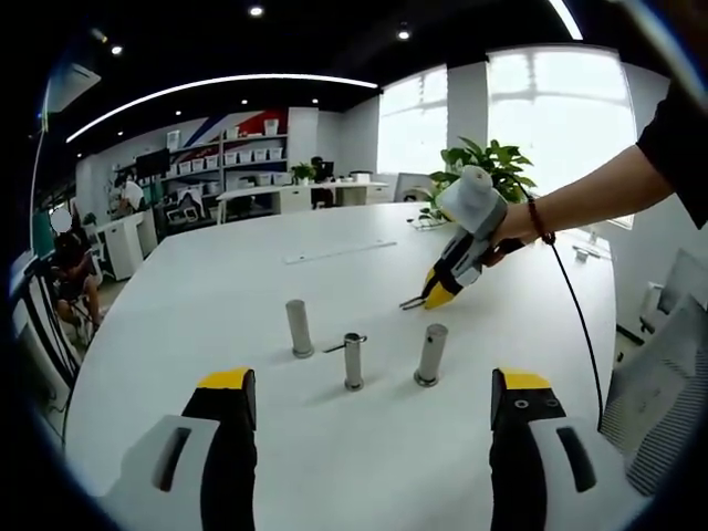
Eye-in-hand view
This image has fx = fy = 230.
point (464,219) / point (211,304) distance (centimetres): 40.0
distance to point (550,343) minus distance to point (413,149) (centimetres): -326.5
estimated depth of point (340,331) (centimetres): 29.1
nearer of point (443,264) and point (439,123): point (443,264)
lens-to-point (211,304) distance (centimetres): 32.5
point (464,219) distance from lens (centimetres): 26.0
